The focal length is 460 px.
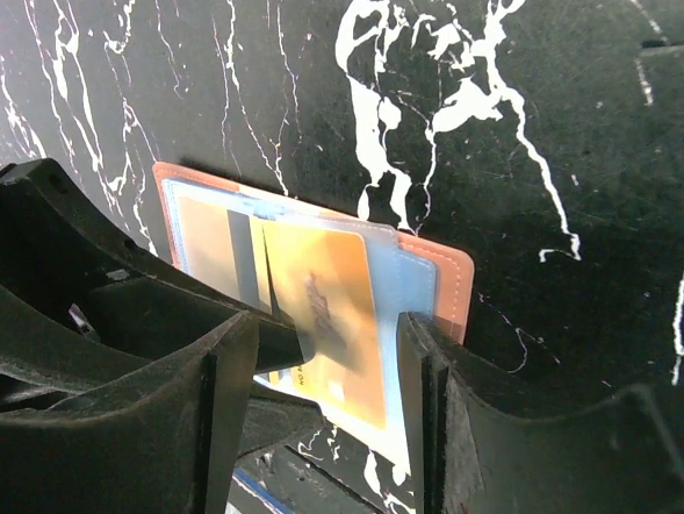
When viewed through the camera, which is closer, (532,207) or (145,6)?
(532,207)

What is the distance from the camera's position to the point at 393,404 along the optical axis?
17.0 centimetres

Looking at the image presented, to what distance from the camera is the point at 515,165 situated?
0.373 feet

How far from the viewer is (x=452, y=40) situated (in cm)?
11.2

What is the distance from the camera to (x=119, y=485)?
0.061 metres

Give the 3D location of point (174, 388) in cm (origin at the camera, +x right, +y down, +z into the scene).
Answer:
(-3.0, 2.4, 8.2)

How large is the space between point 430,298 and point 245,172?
9.2cm

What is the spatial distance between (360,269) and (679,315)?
3.53 inches

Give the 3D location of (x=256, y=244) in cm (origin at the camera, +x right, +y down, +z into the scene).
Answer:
(-3.4, -0.5, 18.4)

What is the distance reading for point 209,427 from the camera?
0.330 ft

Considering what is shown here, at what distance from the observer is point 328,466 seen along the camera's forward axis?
0.235 meters

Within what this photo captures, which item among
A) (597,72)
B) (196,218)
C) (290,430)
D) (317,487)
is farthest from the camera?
(317,487)

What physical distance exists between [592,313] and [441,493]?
0.195 ft

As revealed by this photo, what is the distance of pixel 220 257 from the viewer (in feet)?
0.673

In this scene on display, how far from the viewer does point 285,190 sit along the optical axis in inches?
6.83

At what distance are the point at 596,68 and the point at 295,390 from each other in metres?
0.172

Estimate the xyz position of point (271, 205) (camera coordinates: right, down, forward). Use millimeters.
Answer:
(-27, -20, 176)

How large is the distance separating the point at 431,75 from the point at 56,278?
0.141m

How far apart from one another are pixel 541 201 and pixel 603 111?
2.4cm

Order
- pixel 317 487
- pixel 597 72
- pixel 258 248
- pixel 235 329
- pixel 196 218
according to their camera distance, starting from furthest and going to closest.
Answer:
pixel 317 487
pixel 196 218
pixel 258 248
pixel 235 329
pixel 597 72

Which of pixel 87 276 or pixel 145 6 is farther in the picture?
pixel 145 6

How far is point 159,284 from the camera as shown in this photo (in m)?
0.166

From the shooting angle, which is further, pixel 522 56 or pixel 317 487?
pixel 317 487
